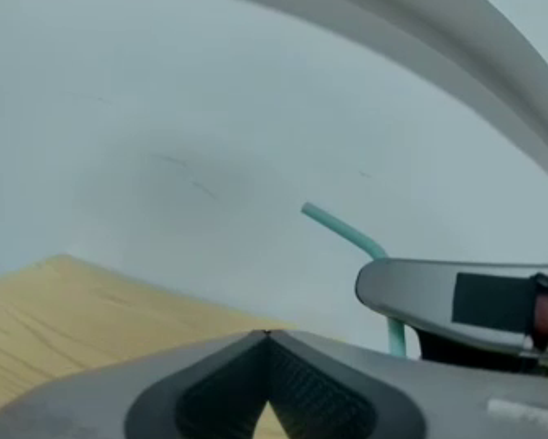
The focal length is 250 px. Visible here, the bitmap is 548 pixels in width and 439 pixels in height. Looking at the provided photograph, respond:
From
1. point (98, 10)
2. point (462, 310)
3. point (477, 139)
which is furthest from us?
point (477, 139)

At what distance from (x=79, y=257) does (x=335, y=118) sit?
571 mm

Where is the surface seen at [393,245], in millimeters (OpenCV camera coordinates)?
(260, 59, 511)

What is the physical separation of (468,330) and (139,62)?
0.538 m

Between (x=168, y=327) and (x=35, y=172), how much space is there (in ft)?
1.322

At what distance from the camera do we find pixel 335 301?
0.510 meters

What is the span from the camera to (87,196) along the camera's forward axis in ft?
1.273

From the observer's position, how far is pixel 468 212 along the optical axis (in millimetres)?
539

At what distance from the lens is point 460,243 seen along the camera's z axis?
21.66 inches

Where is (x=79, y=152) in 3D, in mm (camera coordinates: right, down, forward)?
(-362, -121, 370)

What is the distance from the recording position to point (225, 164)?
42.2 cm

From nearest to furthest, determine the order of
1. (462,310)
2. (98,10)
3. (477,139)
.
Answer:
1. (462,310)
2. (98,10)
3. (477,139)

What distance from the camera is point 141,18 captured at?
340mm

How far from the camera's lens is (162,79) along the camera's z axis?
37.3cm

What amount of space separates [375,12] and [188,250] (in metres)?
0.633

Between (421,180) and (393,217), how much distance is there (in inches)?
4.20

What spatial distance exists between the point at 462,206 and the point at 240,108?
563mm

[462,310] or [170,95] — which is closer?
[462,310]

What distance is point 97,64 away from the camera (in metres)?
0.343

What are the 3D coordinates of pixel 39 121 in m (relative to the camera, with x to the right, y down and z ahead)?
(-0.457, -0.186, 0.341)

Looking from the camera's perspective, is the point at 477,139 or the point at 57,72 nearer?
the point at 57,72

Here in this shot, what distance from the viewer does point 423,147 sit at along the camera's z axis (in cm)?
48.2

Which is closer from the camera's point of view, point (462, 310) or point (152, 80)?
point (462, 310)
